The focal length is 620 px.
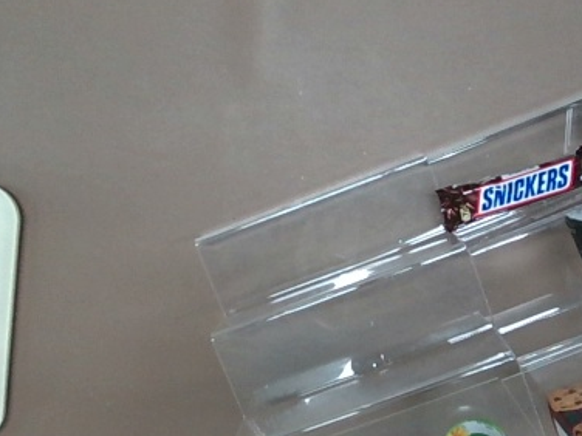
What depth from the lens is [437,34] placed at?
0.564m

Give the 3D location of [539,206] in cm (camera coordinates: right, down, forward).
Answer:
(22.7, -1.1, 54.4)

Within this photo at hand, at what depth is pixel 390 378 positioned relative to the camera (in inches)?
21.82

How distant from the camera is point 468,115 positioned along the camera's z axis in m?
0.565

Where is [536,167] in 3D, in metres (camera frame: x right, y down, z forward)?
(0.205, -0.042, 0.499)

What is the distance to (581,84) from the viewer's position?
552 millimetres

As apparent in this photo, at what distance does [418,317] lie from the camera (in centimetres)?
49.5

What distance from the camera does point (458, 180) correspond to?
0.565m

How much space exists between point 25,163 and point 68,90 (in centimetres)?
8.0

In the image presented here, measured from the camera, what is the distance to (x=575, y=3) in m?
0.551

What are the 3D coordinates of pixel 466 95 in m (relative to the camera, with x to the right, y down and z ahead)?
(0.163, -0.115, 0.564)

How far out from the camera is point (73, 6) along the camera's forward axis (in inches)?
23.42

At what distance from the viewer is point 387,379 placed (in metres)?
0.555

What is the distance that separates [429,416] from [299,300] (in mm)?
162

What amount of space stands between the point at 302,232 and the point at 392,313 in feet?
0.379

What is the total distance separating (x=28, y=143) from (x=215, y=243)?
197 mm

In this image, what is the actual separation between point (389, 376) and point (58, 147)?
1.238ft

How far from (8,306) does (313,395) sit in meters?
0.305
